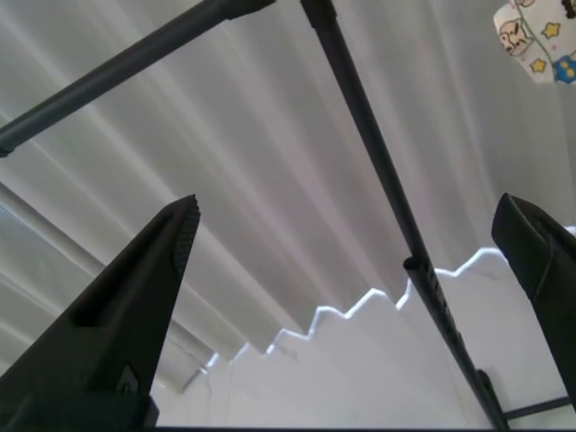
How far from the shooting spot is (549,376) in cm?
95.0

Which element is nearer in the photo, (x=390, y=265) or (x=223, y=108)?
(x=223, y=108)

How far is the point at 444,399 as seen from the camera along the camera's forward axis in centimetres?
104.6

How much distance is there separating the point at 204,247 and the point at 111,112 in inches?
18.02

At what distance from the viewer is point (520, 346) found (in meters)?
1.035

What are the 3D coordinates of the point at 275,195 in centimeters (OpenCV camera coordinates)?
(-3.3, -5.9, 111.6)

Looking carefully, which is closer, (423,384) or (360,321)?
(423,384)

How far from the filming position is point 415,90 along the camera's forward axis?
951mm

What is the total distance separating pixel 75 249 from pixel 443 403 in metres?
1.151

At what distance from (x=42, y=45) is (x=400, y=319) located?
1.223m

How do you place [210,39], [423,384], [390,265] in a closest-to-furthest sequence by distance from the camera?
[210,39], [423,384], [390,265]

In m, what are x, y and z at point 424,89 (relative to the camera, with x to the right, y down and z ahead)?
(0.339, -0.315, 0.949)

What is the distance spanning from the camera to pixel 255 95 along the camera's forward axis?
946 mm

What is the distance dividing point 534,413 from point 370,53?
95.8 centimetres

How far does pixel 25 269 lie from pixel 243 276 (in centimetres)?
66.5

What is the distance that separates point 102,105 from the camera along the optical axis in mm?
934

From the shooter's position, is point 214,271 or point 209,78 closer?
point 209,78

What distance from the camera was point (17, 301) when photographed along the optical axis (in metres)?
1.374

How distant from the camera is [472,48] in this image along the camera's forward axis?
34.60 inches

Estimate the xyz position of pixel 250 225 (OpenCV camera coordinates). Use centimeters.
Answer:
(-10.9, 2.7, 117.8)

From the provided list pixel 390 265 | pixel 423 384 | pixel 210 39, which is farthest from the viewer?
pixel 390 265

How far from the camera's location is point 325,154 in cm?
105.1

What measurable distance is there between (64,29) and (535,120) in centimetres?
114.0
